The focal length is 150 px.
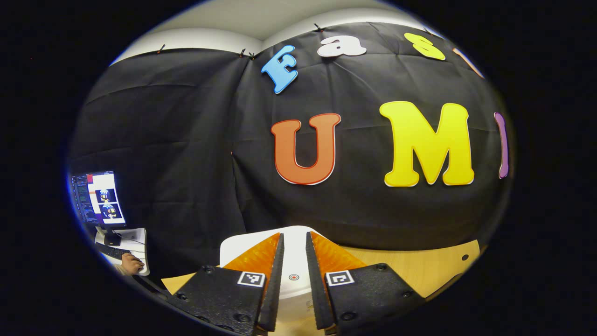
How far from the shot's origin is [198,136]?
0.605 m

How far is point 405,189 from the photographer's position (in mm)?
382

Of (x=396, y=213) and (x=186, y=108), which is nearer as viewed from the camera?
(x=396, y=213)

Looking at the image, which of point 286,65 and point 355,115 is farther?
point 286,65

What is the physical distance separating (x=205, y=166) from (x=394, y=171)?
0.798 m

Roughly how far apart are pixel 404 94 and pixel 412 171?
11.41 inches

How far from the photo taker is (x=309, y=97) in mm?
537

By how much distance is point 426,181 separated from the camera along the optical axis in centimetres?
33.8

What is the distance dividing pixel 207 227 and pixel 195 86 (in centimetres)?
86.3

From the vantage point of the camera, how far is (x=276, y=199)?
68.5 centimetres

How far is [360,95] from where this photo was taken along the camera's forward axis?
16.74 inches

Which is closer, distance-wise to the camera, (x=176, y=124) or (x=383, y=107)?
(x=383, y=107)

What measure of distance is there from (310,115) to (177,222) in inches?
33.96

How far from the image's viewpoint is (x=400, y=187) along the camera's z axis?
1.279 ft

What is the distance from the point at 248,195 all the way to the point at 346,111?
65.1 centimetres

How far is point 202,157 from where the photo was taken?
62.8 cm

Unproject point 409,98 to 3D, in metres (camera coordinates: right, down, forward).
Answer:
(0.367, -0.269, 0.328)

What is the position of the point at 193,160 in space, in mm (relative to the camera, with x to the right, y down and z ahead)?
(-507, -60, 597)

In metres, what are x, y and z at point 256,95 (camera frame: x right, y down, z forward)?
(-0.222, -0.468, 0.695)

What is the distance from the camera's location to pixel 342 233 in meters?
0.521

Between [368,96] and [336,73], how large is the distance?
178 millimetres
